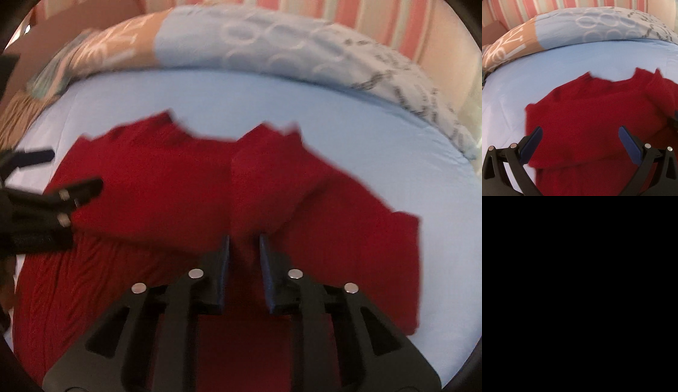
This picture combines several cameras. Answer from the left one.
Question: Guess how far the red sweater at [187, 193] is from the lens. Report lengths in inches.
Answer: It's roughly 6.3 in from the lens.

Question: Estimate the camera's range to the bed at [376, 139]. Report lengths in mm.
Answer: Somewhere near 255 mm.

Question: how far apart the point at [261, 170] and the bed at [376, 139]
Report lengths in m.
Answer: Roughly 0.246 m in a straight line.

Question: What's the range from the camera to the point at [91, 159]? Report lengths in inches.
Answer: 7.9 in.

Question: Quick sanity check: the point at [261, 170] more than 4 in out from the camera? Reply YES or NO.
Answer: YES

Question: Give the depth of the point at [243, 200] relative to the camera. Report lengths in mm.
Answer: I'd estimate 146 mm.

